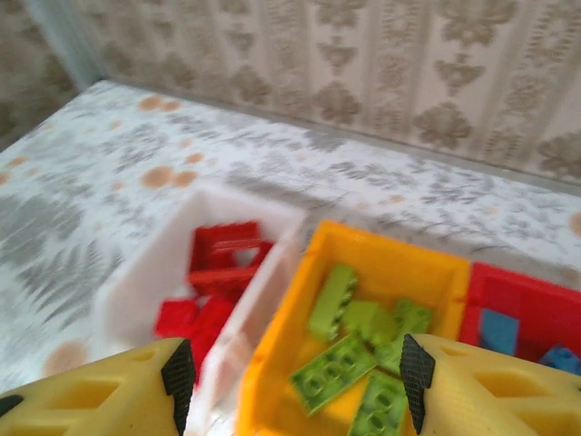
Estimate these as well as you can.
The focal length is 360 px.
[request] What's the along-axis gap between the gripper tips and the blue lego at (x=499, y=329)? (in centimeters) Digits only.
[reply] 13.9
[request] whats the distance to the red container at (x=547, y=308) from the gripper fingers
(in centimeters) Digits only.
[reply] 24.3
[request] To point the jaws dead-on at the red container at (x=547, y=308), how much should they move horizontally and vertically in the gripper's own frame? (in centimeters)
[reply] 18.3 right; 9.4 down
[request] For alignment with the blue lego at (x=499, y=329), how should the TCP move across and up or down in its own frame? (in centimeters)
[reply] 16.0 right; 12.1 down
